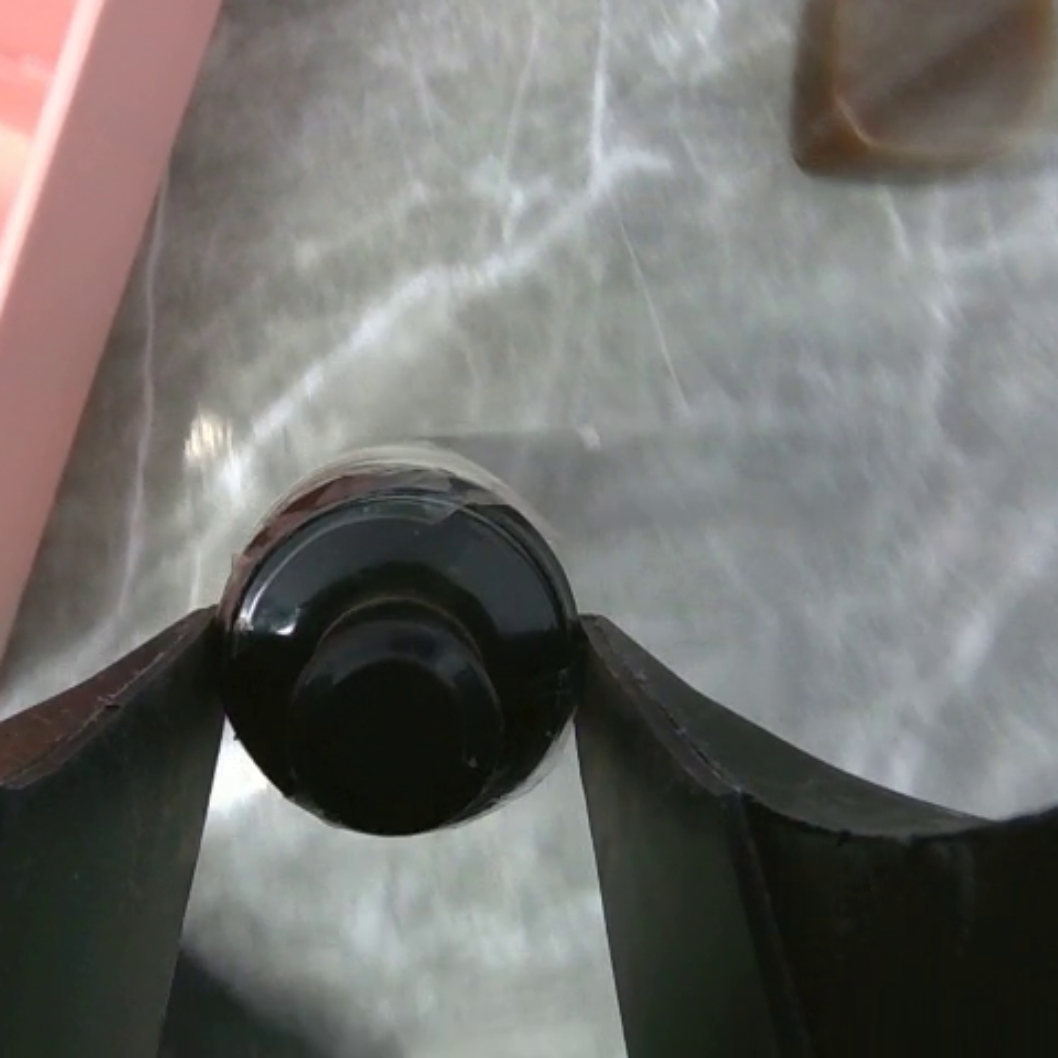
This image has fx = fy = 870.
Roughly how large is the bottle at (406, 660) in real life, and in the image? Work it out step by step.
Actual size ≈ 5.8 cm
Opposite edges: (293, 490), (500, 802)
Apparent size = √((500 - 293)² + (802 - 490)²) = 374 px
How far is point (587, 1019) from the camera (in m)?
0.267
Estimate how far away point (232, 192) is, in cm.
23.9
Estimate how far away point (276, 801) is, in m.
0.257
